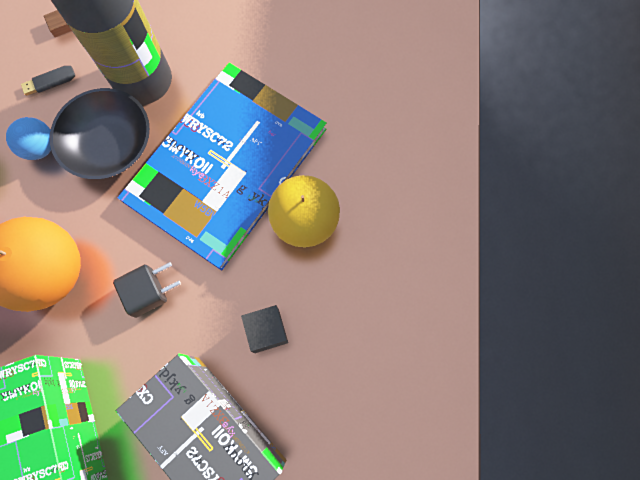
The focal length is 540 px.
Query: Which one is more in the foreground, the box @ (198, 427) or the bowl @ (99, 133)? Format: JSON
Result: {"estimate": "box"}
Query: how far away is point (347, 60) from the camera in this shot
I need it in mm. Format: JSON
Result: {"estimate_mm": 553}
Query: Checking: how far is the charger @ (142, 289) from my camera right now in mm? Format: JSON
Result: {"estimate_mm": 467}
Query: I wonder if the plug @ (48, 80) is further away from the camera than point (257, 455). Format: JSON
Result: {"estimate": true}
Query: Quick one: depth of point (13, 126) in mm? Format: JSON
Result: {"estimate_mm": 492}
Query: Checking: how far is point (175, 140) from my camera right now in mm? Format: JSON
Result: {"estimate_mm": 515}
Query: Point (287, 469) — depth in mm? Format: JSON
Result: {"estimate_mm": 453}
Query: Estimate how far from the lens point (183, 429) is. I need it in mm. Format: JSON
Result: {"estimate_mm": 393}
